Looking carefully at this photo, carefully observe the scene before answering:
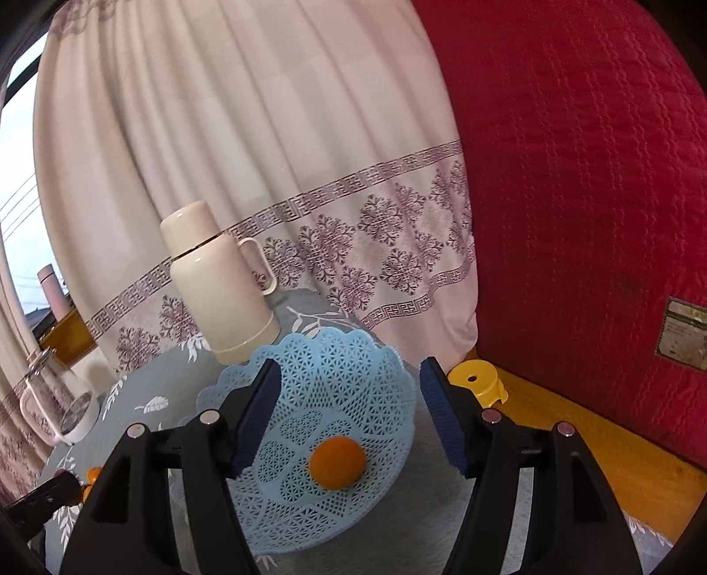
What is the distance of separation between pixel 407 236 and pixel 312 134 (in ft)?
1.277

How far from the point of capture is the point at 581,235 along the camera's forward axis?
55.9 centimetres

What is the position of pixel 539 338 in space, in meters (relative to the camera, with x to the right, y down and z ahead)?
(0.679, 0.166, 0.800)

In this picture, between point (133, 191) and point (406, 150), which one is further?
point (406, 150)

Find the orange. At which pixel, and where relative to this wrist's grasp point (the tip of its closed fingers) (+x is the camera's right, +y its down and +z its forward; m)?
[339,462], offset (-0.009, 0.078, 0.028)

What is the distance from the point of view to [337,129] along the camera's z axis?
0.622 m

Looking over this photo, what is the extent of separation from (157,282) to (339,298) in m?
0.448

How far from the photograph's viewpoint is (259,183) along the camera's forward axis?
59.1 cm

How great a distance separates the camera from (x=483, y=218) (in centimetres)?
89.3

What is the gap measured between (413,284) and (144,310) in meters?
0.744

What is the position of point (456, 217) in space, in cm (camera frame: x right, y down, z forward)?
(36.7, -26.0, 87.5)

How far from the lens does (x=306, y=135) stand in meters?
0.620

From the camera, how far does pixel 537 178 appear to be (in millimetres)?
631

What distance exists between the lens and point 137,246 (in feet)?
1.567

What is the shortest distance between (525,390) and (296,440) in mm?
1034

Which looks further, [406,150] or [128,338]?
[406,150]

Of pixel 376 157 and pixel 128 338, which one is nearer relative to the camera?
pixel 128 338

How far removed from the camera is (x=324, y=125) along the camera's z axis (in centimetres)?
61.8

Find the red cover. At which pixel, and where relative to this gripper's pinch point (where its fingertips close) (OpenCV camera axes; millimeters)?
(574,199), offset (629, -298, 413)
